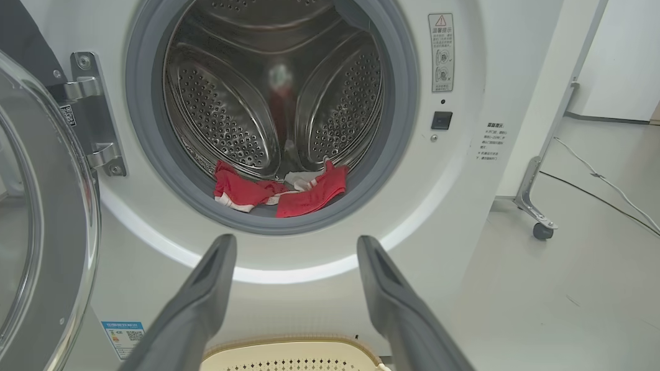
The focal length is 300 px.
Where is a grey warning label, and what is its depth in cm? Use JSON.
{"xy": [442, 52], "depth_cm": 31.2}
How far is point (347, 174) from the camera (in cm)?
41.5
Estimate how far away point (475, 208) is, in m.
0.405
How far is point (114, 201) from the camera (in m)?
0.389
